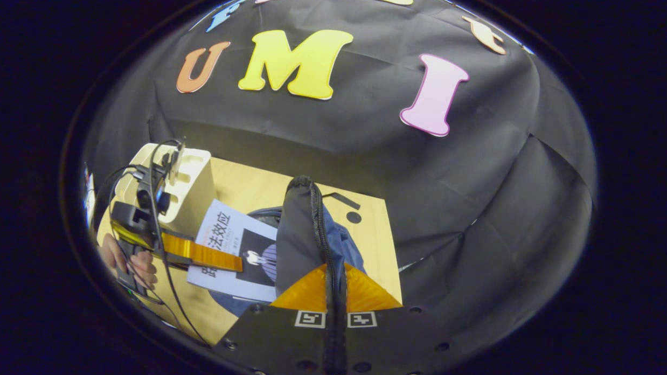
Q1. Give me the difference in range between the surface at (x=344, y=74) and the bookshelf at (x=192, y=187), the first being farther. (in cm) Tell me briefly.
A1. By about 10.7 centimetres.

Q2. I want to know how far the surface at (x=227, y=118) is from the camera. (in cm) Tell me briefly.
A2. Roughly 58.4 centimetres from the viewpoint.

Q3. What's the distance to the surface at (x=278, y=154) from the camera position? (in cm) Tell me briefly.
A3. Somewhere near 66.8 centimetres.

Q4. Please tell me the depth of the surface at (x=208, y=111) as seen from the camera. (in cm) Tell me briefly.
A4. Looks like 55.7 centimetres.

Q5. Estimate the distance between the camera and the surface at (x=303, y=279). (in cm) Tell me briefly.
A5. Roughly 10.7 centimetres.

